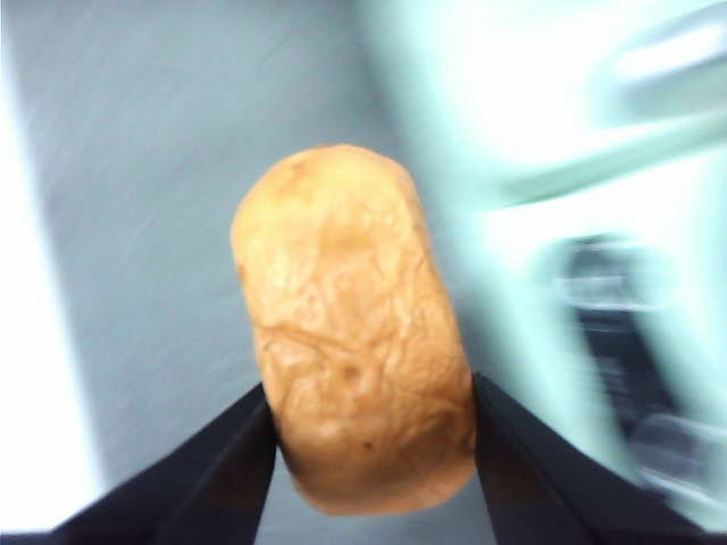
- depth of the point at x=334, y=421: 10 cm.
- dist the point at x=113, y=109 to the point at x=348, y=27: 15 cm.
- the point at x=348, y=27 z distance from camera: 33 cm.
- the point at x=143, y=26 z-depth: 32 cm.
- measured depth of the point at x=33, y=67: 30 cm.
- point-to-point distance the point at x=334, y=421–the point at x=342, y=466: 1 cm.
